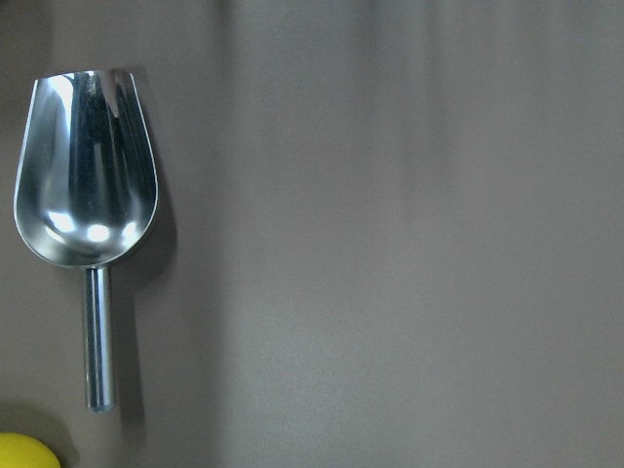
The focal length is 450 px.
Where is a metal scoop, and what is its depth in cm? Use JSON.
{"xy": [88, 185], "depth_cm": 31.2}
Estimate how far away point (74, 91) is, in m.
0.318
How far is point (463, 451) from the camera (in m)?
0.357
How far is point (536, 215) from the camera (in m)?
0.346
